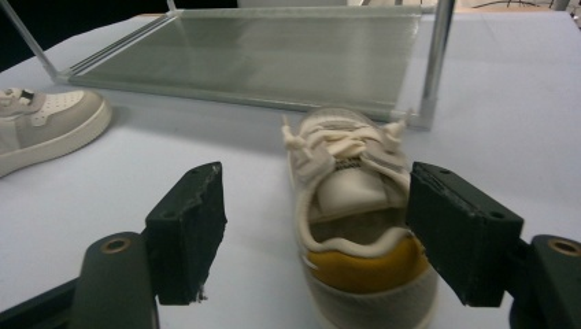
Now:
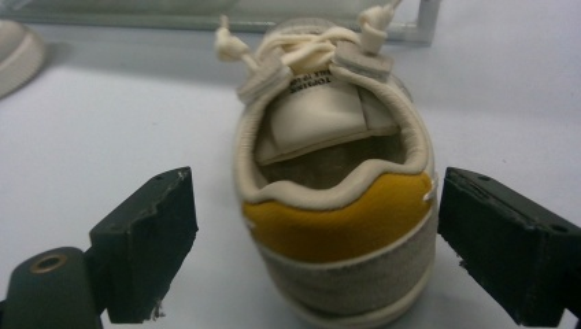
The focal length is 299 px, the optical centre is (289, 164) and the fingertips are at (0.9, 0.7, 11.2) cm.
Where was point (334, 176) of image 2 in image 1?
[360, 233]
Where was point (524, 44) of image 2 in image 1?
[503, 134]
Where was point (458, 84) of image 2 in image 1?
[452, 163]
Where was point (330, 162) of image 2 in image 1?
[355, 223]
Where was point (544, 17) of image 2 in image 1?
[518, 113]
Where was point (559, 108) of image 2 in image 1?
[531, 189]
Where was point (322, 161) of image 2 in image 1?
[349, 221]
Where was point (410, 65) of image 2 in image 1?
[414, 145]
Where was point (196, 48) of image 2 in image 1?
[237, 119]
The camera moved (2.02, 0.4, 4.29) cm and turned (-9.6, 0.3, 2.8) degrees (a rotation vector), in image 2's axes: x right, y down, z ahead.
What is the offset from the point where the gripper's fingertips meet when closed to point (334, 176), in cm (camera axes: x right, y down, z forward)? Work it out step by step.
Match in image 1: (360, 233)
Lens distortion: small
Without the rotation = (360, 233) rotated by (9.6, -0.3, -2.8) degrees = (359, 178)
Parallax in x = 359 - 334 = 25 px
Pixels from centre = 359 - 289 = 70 px
Depth = (focal length · move right - pixels from centre · move ahead) / parallax = (299 · 2.02 - 70 · 4.29) / 25 = (603.98 - 300.3) / 25 = 303.68 / 25 = 12.1 cm
Right of the camera = (x - centre x) · depth / focal length = (334 - 289) · 12.1 / 299 = 1.8 cm
Down from the camera = (y - centre y) · depth / focal length = (176 - 164) · 12.1 / 299 = 0.5 cm
Offset = (right, down, depth) - fingertips = (1.8, 0.5, 12.1) - (0.9, 0.7, 11.2) = (0.9, -0.2, 0.9) cm
Would the fingertips close on that exact spot? maybe
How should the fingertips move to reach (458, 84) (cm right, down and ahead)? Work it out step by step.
Match in image 1: (452, 163)
Lens distortion: small, but the parallax is too slight for a reliable depth
Estimated depth ≈ 16.9 cm
Right of the camera = (x - centre x) · depth / focal length = (458 - 289) · 16.9 / 299 = 9.6 cm
Down from the camera = (y - centre y) · depth / focal length = (84 - 164) · 16.9 / 299 = -4.5 cm
Offset = (right, down, depth) - fingertips = (9.6, -4.5, 16.9) - (0.9, 0.7, 11.2) = (8.7, -5.2, 5.7) cm
Would the fingertips close on that exact spot? no
